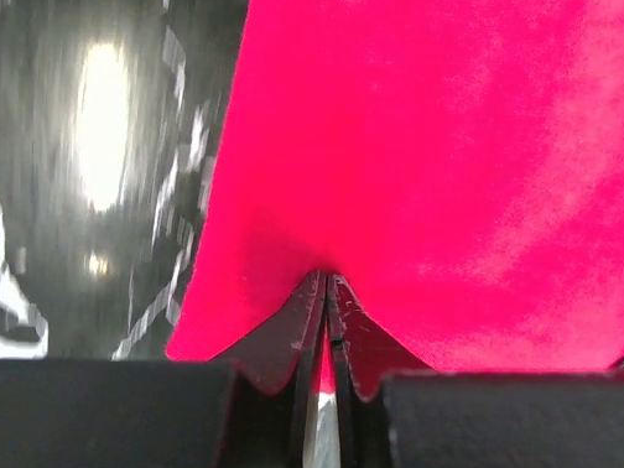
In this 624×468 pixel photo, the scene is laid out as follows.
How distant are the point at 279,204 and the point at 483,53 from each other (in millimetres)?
68

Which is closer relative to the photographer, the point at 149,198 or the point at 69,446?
the point at 69,446

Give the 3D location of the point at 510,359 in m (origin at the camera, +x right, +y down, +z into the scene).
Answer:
(0.069, 0.044, 0.166)

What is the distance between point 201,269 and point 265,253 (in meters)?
0.018

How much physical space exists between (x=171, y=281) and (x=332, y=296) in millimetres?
53

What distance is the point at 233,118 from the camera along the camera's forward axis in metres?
0.124

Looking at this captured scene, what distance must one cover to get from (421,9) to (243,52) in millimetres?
47

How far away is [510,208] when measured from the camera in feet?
0.471

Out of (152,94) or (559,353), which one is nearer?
(152,94)

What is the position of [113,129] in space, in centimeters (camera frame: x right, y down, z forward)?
(-5.3, -2.8, 13.0)

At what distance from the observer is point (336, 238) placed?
139mm

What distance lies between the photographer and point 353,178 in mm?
134

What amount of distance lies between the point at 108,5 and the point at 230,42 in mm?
31

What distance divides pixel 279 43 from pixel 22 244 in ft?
0.300

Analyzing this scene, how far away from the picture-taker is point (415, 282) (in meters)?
0.149

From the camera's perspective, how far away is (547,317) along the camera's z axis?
161 millimetres

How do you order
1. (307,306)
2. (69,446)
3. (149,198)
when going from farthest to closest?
(149,198) → (307,306) → (69,446)

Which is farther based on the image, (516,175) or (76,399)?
(516,175)

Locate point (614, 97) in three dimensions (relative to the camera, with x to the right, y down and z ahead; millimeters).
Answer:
(88, -40, 136)

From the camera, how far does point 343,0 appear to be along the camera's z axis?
11.8 centimetres

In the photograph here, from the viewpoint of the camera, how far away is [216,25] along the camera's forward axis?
0.404 ft

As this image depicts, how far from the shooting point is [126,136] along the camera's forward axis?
131 millimetres

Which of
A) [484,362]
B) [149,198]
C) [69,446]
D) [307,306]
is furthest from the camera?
[484,362]
